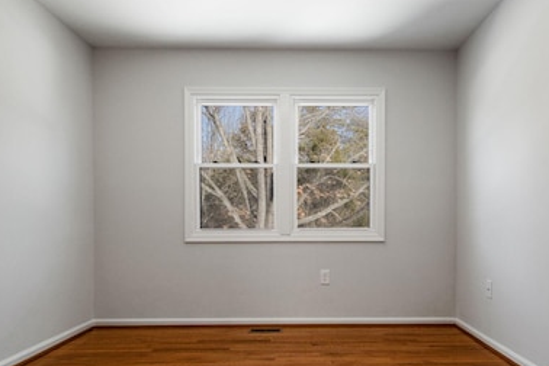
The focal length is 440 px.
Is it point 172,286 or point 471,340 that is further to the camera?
point 172,286

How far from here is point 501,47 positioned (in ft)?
10.0

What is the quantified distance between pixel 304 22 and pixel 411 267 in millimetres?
2233

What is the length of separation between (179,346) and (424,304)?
6.99 feet

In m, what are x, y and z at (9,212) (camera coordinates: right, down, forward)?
(-1.66, 0.20, 2.89)

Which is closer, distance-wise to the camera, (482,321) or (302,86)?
(482,321)

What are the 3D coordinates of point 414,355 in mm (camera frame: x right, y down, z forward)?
(975, 1196, 2870)

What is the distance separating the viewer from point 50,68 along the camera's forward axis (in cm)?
348

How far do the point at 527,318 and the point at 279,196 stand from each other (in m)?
2.20

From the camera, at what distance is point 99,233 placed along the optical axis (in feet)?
13.0

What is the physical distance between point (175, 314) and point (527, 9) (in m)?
3.50

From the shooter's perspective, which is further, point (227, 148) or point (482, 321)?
point (227, 148)

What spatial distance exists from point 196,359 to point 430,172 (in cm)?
252

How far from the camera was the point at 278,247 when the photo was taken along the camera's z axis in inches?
153

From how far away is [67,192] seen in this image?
3594 millimetres

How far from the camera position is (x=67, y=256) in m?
3.55

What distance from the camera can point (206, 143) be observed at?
4090 mm

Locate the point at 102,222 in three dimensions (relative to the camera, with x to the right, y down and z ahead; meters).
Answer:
(-1.50, 0.37, 3.97)

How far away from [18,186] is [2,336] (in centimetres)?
95

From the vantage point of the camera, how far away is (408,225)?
3.83 m

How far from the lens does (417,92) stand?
3.95 m
